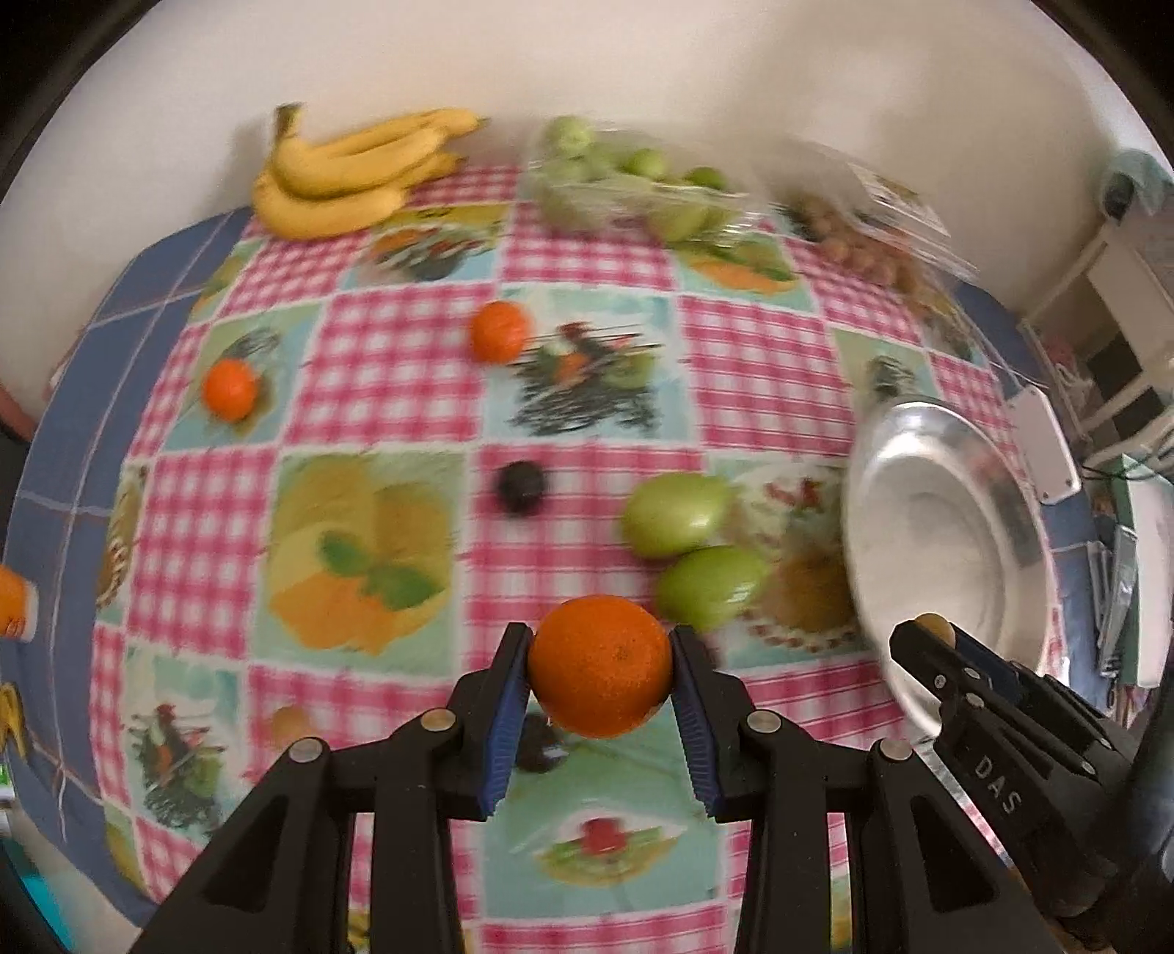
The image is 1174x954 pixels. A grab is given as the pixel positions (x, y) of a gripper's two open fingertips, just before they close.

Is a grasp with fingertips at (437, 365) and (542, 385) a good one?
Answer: No

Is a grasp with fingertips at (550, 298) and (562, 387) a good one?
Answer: No

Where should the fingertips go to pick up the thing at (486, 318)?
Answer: [[453, 352], [549, 340]]

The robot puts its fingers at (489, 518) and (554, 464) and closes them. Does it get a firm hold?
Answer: Yes

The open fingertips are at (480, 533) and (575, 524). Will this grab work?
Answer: No

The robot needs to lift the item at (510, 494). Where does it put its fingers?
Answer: [[478, 500], [569, 491]]

